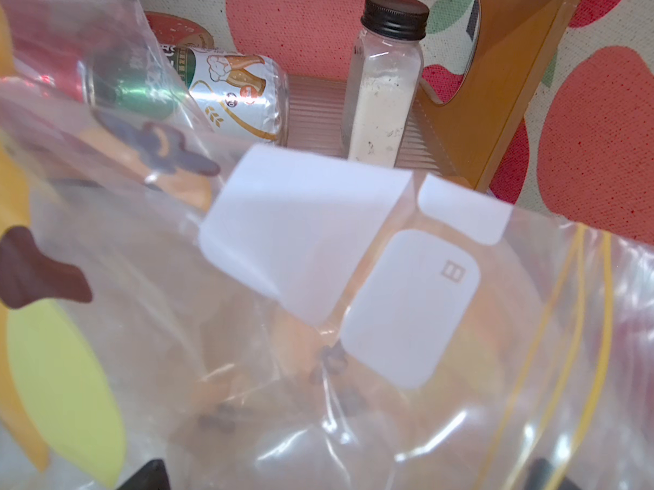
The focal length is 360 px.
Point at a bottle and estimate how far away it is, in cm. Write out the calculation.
Location: (388, 53)
Endpoints: (350, 72), (417, 85)
Apparent size = √((417 - 350)² + (85 - 72)²) = 68 px
Physical size ≈ 4.8 cm
Distance from the camera = focal length · physical size / apparent size = 360 · 4.8 / 68 = 25.4 cm
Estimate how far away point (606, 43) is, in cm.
30.9
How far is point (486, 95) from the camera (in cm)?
29.0
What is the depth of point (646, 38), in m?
0.278
